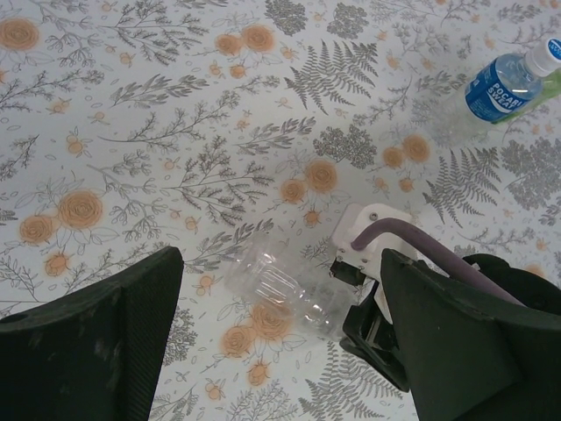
If the gripper closed right now aiming at the white cap at (542, 59), on which side of the white cap at (542, 59), from the camera's view, would the gripper close, right or left? Return JSON. Answer: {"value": "left"}
If the white cap at (542, 59) were pushed directly toward the centre of the photo, which way would it move in the image, right or left? Return JSON. Answer: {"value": "left"}
